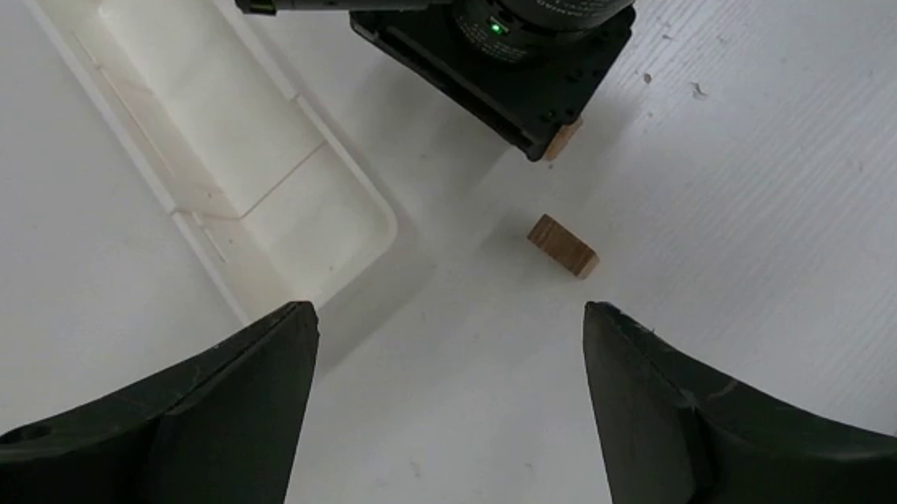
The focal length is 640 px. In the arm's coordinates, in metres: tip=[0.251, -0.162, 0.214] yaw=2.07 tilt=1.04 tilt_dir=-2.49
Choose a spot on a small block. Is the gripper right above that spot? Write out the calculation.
Small block: pixel (549, 235)
Where the gripper would land: (550, 322)
Gap right in the image ≈ 0.008 m
Gap up in the image ≈ 0.039 m
Image right, in the arm's axes = (cos(yaw), sin(yaw)) = (cos(2.07), sin(2.07)) = (-0.479, 0.878)
Image up, in the arm's axes = (-sin(yaw), cos(yaw)) = (-0.878, -0.479)
Move = gap right · image right + gap up · image up = 0.008 · (-0.479, 0.878) + 0.039 · (-0.878, -0.479) = (-0.038, -0.012) m
Goal = tip + move = (0.251, -0.162) + (-0.038, -0.012) = (0.213, -0.174) m
Length of the move = √((-0.038)² + (-0.012)²) = 0.040 m
Lined up (within 0.02 m)? 0.040 ≥ 0.02, so no
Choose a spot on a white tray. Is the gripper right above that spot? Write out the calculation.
White tray: pixel (279, 213)
Where the gripper would land: (550, 322)
Gap right in the image ≈ -0.163 m
Gap up in the image ≈ 0.067 m
Image right, in the arm's axes = (cos(yaw), sin(yaw)) = (cos(2.07), sin(2.07)) = (-0.479, 0.878)
Image up, in the arm's axes = (-sin(yaw), cos(yaw)) = (-0.878, -0.479)
Move = gap right · image right + gap up · image up = -0.163 · (-0.479, 0.878) + 0.067 · (-0.878, -0.479) = (0.019, -0.175) m
Goal = tip + move = (0.251, -0.162) + (0.019, -0.175) = (0.270, -0.337) m
Length of the move = √(0.019² + (-0.175)²) = 0.176 m
Lined up (within 0.02 m)? 0.176 ≥ 0.02, so no
